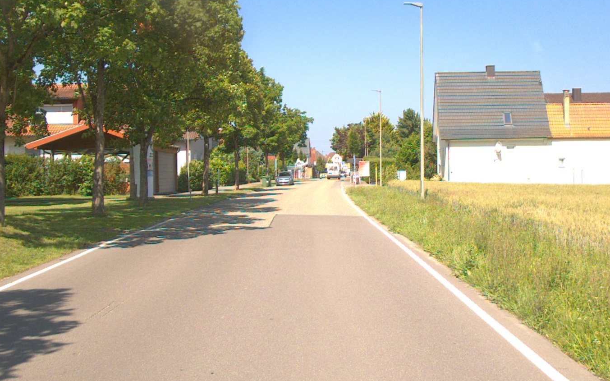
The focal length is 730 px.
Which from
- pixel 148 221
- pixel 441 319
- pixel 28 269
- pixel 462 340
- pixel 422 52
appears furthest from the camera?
pixel 422 52

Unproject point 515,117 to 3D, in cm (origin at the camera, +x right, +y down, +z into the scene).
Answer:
(1850, -614, 6328)

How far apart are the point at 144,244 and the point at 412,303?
27.7 ft

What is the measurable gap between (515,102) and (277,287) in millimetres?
58098

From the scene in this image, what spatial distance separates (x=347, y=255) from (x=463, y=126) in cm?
5222

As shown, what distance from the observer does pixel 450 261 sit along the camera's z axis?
11.9 meters

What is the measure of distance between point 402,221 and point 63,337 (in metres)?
13.0

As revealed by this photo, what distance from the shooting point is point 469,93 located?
64.7 meters

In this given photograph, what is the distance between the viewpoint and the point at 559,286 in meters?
8.55

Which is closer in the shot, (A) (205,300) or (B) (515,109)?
(A) (205,300)

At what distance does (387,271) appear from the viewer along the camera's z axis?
11.0 m

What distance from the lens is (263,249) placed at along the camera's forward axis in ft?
45.7

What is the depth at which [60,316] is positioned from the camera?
8.07 metres

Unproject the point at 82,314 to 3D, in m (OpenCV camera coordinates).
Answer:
(-2.44, 1.30, 8.09)

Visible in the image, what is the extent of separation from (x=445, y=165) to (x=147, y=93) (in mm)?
39437

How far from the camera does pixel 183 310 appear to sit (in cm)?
808

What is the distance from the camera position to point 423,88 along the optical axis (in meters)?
30.3

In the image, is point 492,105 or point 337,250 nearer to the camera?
point 337,250

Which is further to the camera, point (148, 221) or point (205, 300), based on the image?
point (148, 221)

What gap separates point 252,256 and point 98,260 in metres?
2.73

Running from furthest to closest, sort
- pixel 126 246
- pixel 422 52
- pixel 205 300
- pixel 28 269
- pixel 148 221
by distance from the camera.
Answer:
pixel 422 52, pixel 148 221, pixel 126 246, pixel 28 269, pixel 205 300

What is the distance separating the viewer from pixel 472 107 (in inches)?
2515

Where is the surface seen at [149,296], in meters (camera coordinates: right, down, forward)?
(-1.92, 1.25, 9.06)
